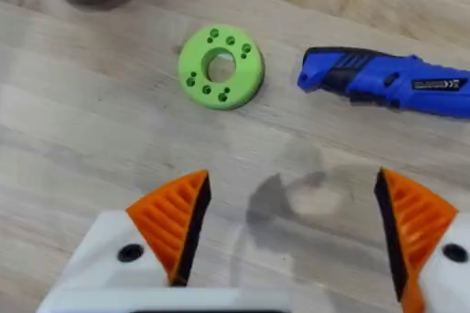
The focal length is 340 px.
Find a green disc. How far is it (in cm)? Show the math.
Position in the image: (217, 40)
Opposite edges: (178, 67), (263, 67)
Size in the image = 263 - 178 = 85 px
Physical size ≈ 9.0 cm
Distance = focal length * physical size / size in the image = 340 * 9.0 / 85 = 36.0 cm
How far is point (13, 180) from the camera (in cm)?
39.2
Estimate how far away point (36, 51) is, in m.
0.396
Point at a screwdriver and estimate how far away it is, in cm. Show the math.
Position in the image: (401, 83)
Opposite edges: (412, 108), (419, 59)
Size in the image = sqrt((419 - 412)^2 + (108 - 59)^2) = 49 px
Physical size ≈ 4.8 cm
Distance = focal length * physical size / size in the image = 340 * 4.8 / 49 = 33.3 cm
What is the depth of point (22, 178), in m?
0.392
